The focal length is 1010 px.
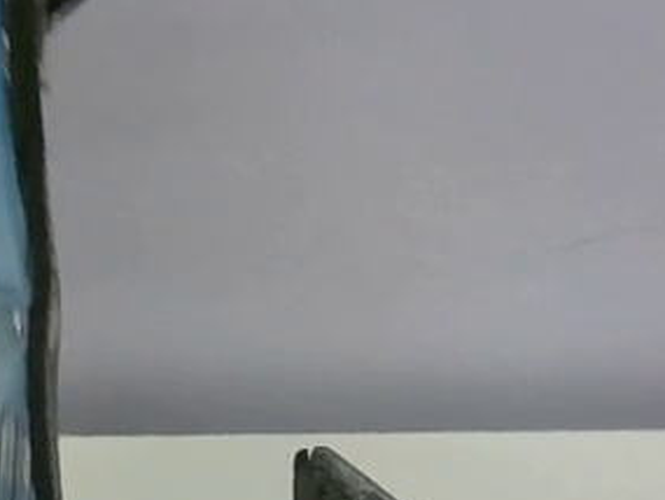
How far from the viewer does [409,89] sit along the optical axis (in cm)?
71.0

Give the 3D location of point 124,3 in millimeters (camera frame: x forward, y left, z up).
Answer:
(656, 135, 159)

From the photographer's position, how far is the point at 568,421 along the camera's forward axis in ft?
2.79

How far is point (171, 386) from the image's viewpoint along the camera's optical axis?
2.594 ft

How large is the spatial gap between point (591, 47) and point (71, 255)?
37.9cm

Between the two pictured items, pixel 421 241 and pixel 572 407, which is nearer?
pixel 421 241

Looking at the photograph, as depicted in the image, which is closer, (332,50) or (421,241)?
(332,50)

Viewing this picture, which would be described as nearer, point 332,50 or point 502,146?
point 332,50

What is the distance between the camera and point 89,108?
2.233 feet

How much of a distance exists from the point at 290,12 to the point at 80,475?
353 mm

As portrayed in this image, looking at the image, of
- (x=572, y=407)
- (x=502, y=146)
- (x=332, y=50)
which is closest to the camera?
(x=332, y=50)

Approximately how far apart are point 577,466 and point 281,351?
0.23 metres

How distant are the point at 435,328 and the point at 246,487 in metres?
0.19

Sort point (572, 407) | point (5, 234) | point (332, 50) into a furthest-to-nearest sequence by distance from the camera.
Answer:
point (572, 407)
point (332, 50)
point (5, 234)

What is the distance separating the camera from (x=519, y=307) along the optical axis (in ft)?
2.62

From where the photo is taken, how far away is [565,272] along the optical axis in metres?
0.79

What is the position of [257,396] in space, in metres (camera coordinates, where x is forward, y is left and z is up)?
(0.805, 0.060, -0.116)

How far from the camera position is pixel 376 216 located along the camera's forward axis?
0.75 meters

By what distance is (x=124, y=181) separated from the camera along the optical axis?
0.71m

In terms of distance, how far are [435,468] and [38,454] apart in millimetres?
668

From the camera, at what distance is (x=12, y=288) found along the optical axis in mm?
107

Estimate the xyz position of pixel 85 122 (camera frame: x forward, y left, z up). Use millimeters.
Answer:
(683, 169, 88)

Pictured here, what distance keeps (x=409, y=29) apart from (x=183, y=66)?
148 millimetres
